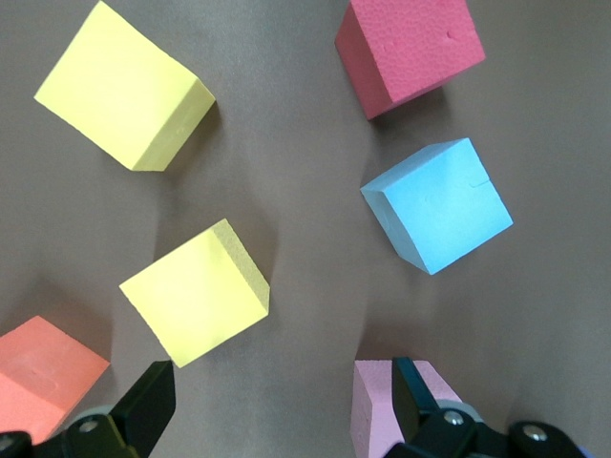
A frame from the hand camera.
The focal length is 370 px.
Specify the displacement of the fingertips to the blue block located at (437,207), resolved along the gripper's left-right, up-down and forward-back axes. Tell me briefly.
8.8 centimetres right, 6.7 centimetres up and 6.1 centimetres forward, gripper frame.
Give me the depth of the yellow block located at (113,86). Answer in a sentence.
Its depth is about 19.2 centimetres.
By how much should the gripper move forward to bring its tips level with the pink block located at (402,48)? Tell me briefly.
Approximately 5.7 centimetres.
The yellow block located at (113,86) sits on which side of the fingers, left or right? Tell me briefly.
Left for the yellow block located at (113,86).
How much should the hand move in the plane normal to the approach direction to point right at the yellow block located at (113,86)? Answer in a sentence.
To line the gripper up with the yellow block located at (113,86) in its own frame, it should move 9.1 centimetres left and 13.1 centimetres up.
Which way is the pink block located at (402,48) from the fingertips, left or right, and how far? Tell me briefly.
Just about 6.4 centimetres right.
